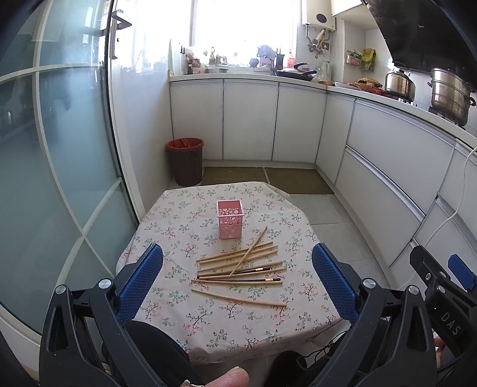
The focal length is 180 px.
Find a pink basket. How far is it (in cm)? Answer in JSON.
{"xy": [226, 227], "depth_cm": 54.0}
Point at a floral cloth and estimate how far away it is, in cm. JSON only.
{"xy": [214, 329], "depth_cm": 32.8}
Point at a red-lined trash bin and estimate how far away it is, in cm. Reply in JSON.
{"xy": [184, 152], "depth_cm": 112.9}
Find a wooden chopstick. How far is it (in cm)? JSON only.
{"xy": [277, 304], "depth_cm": 38.2}
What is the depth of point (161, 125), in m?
1.079
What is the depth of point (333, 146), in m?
1.184
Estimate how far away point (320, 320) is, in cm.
33.7
